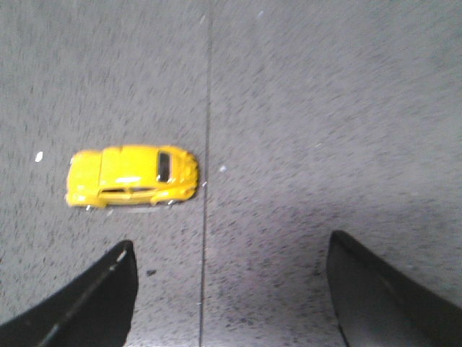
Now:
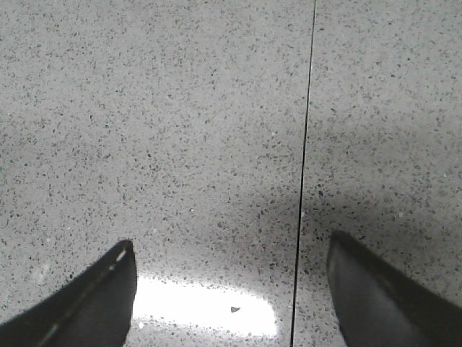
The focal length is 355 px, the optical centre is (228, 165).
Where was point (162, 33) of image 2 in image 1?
[90, 57]
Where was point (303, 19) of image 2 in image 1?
[204, 40]
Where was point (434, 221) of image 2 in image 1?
[313, 180]
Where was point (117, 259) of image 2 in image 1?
on the gripper
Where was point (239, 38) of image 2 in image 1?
[154, 57]
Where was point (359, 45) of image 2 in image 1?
[247, 56]
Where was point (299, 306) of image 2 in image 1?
[206, 263]
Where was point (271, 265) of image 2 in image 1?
[182, 231]
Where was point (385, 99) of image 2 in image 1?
[269, 93]
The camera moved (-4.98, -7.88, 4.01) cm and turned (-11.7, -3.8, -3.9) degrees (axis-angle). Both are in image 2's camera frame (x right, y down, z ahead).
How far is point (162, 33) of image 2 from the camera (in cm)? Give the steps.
Same point in image 1: (90, 57)
Lens distortion: small
Without the rotation = (90, 57) rotated by (11.7, 3.8, 3.9) degrees = (116, -34)
Disparity in y = -34 − 33 = -67 px
Pixels from centre = -34 − 165 = -199 px
Depth = (focal length × move down − pixels from centre × move ahead) / disparity = (355 × (-7.88) − (-199) × 4.01) / (-67) = (-2797.4 − (-797.99)) / (-67) = -1999.41 / (-67) = 29.8 cm
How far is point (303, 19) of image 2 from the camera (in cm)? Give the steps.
Same point in image 1: (204, 40)
Lens distortion: small
Without the rotation = (204, 40) rotated by (11.7, 3.8, 3.9) degrees = (238, -50)
Disparity in y = -50 − 19 = -69 px
Pixels from centre = -50 − 165 = -215 px
Depth = (focal length × move down − pixels from centre × move ahead) / disparity = (355 × (-7.88) − (-215) × 4.01) / (-69) = (-2797.4 − (-862.15)) / (-69) = -1935.25 / (-69) = 28.0 cm
